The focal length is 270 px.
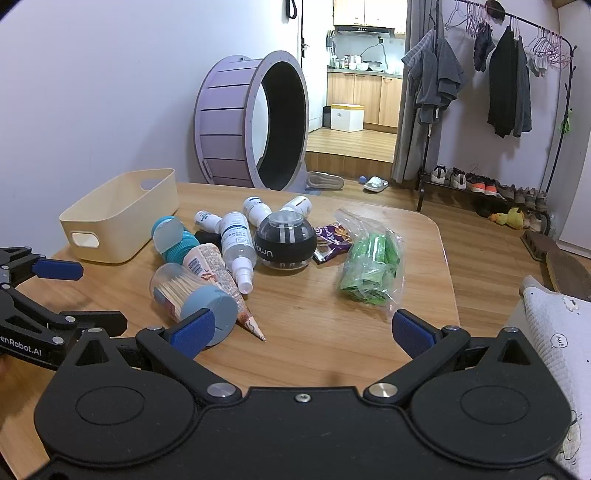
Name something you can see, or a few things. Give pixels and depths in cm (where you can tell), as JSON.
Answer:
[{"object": "cone-shaped wrapped snack", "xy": [222, 281]}, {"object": "black round ball", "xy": [286, 244], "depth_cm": 28.8}, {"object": "cream basket", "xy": [111, 236], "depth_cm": 28.6}, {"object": "teal-capped bottle", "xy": [174, 240], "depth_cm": 27.2}, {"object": "purple wheel", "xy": [255, 122]}, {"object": "grey-blue lid", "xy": [192, 295], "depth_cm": 20.5}]

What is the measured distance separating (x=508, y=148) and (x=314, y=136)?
74.15 inches

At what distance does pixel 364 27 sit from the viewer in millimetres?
2695

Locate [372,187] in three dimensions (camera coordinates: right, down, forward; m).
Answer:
(0.492, -0.407, 1.874)

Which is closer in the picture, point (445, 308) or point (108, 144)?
point (445, 308)

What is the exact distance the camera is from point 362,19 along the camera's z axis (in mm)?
2633

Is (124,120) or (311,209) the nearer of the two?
(311,209)

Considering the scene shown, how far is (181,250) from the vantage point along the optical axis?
27.0 centimetres

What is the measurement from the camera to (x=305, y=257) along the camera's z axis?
298 millimetres

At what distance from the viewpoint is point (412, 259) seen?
1.106 feet

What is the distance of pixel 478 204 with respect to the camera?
168.2 cm

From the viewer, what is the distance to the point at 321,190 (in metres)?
1.866

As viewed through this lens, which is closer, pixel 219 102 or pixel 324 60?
pixel 219 102

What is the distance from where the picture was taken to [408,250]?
0.354 meters

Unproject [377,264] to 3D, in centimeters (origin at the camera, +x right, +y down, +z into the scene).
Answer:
(7.6, 1.9, 27.3)

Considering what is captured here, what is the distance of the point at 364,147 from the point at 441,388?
2541mm

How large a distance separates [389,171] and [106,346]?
2149 mm

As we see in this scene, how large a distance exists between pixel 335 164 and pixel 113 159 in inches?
65.33
